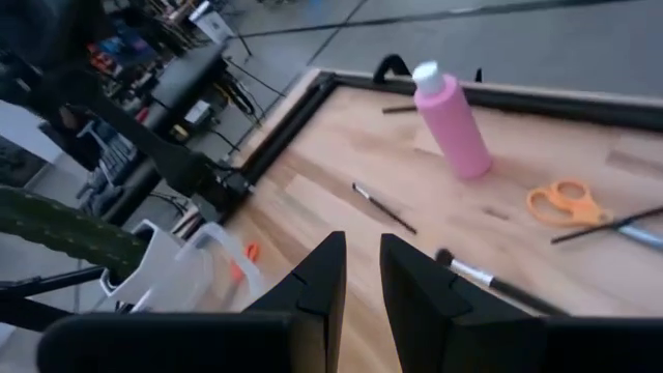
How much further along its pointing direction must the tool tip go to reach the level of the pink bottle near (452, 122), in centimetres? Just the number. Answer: 27.6
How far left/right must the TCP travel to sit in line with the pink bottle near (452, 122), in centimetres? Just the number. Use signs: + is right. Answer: 12.1
